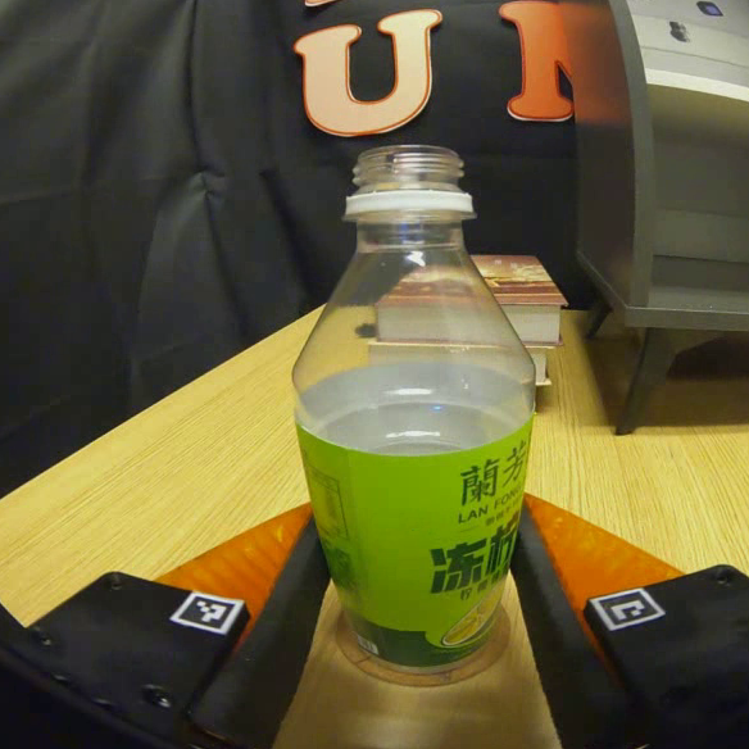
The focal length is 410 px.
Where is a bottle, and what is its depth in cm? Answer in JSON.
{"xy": [411, 420], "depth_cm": 8.5}
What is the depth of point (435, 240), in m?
0.100
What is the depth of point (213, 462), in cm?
27.4
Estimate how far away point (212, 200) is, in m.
0.739
